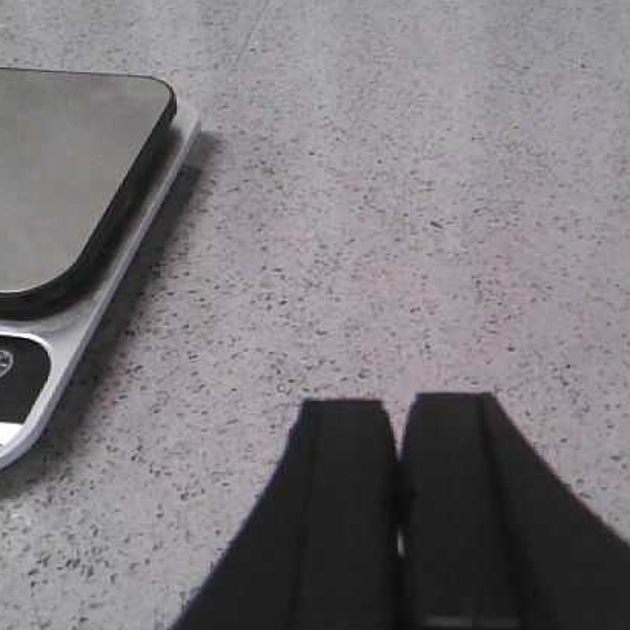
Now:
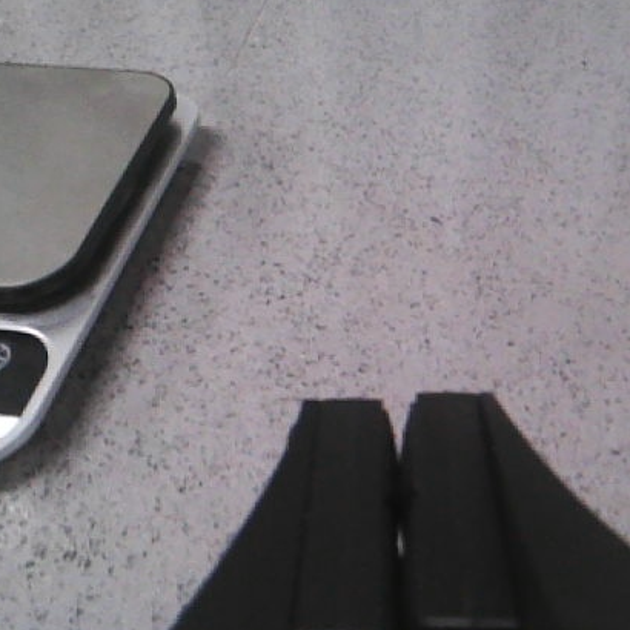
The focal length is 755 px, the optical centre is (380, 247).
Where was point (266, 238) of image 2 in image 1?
[267, 243]
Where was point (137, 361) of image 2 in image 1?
[139, 368]
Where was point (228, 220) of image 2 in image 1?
[228, 225]
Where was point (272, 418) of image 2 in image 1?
[273, 424]
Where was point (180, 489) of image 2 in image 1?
[182, 496]
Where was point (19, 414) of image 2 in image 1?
[22, 421]
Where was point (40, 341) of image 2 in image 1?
[43, 348]
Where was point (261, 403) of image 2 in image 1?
[263, 409]
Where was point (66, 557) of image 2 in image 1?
[69, 564]
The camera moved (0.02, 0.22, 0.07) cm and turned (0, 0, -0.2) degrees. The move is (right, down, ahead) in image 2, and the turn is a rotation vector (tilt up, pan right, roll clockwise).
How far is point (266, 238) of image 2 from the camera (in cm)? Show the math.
In image 1: (267, 243)
Lens distortion: small
Corrected for the turn = (267, 243) rotated by (0, 0, 0.2) degrees = (267, 243)
Shift in y = 243 - 238 = 5 px, too small to triangulate
Depth ≈ 32.3 cm
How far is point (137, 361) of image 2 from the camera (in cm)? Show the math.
In image 1: (139, 368)
Lens distortion: small
Corrected for the turn = (139, 368) rotated by (0, 0, 0.2) degrees = (139, 367)
Shift in y = 367 - 361 = 6 px, too small to triangulate
Depth ≈ 27.3 cm
